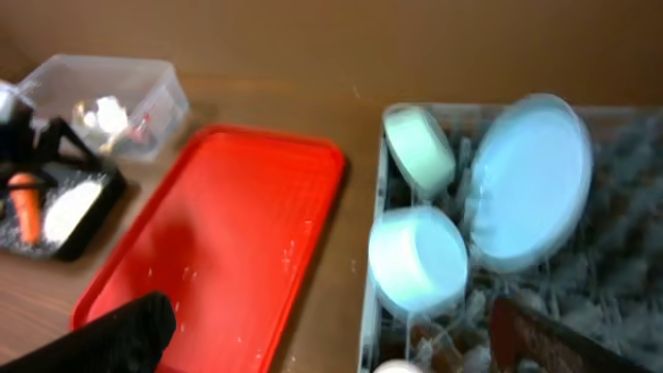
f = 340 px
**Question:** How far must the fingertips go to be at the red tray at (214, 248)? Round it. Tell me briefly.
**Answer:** 18 inches.

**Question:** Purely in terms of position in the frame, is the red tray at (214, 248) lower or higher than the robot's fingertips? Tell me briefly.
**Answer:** The red tray at (214, 248) is higher in the frame.

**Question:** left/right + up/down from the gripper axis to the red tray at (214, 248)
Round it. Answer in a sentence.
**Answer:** You'd move 7 inches left and 9 inches down.

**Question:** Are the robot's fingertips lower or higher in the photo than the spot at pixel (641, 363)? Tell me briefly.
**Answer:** The robot's fingertips are higher in the photo.

